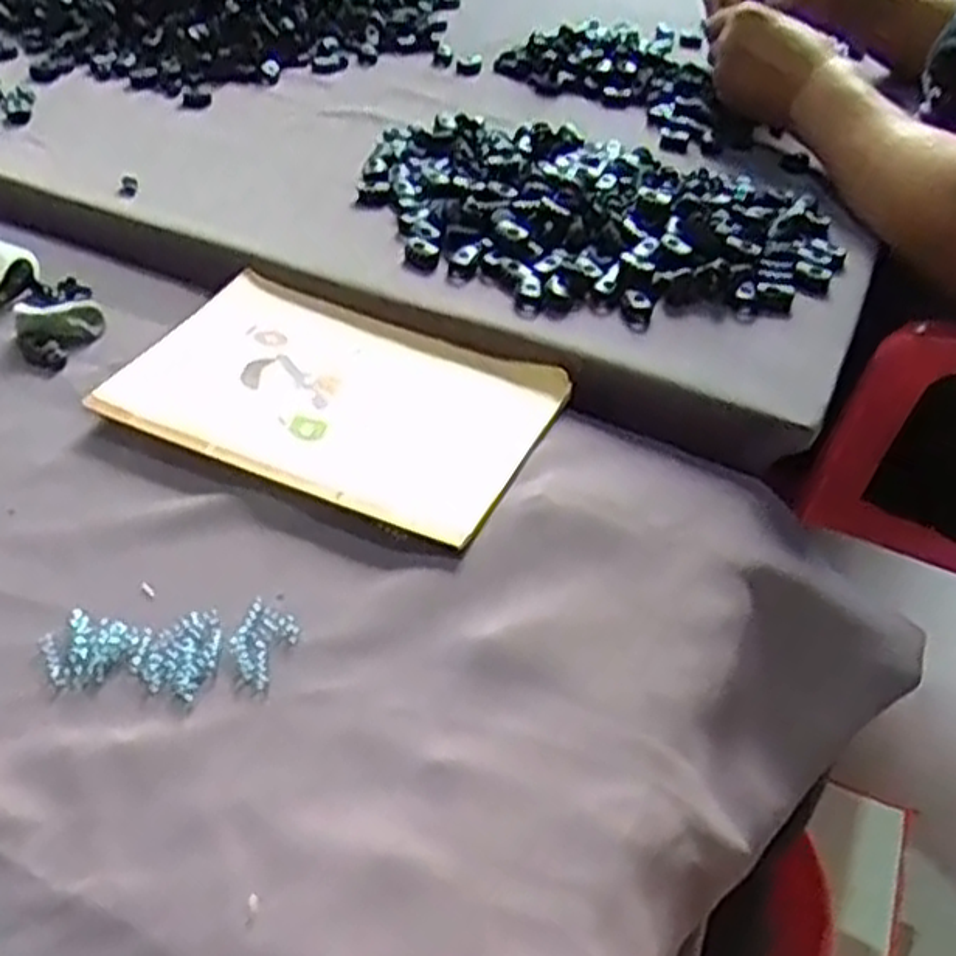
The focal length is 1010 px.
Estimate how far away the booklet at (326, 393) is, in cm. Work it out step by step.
Opposite edges: (84, 402), (568, 378)
Real span ≈ 24.7 cm
Span in the image = √((568 - 84)² + (402 - 378)²) = 485 px
Distance = focal length · real span / span in the image = 1010 · 24.7 / 485 = 51.4 cm
